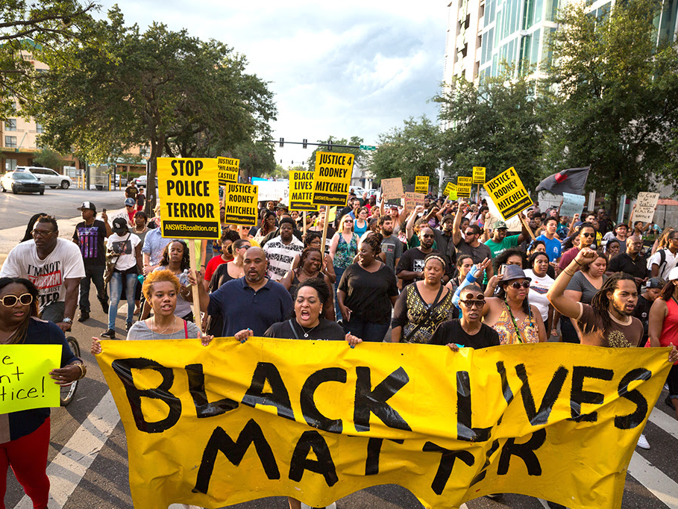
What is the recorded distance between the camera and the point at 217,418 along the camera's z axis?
383 cm

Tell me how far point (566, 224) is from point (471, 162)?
1227 centimetres

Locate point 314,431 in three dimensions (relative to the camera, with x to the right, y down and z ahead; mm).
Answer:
(-168, 1216, 3782)

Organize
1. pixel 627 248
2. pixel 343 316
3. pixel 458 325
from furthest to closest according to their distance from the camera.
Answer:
pixel 627 248 > pixel 343 316 > pixel 458 325

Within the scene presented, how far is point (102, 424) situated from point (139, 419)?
2.01 m

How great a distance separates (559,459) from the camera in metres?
3.85

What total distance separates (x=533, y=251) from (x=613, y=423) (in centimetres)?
447

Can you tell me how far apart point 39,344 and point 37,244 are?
2046mm

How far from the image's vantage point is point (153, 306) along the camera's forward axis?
14.1 ft

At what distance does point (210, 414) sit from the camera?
12.5ft

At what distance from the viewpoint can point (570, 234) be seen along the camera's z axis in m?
11.7

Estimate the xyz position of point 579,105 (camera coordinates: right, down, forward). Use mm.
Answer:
(9084, -5627, 20539)

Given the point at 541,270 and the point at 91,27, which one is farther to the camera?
the point at 91,27

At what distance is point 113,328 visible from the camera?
8.23 metres

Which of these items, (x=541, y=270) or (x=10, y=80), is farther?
(x=10, y=80)

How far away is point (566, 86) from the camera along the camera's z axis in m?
21.7

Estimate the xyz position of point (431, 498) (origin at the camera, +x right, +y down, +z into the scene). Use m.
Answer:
(0.63, 1.65, 3.71)

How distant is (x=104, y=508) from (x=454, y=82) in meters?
33.1

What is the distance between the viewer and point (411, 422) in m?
3.74

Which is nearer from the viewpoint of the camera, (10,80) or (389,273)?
(389,273)

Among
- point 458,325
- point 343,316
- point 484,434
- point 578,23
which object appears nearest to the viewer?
point 484,434

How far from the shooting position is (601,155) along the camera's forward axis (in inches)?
805

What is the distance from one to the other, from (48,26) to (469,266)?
38.5ft
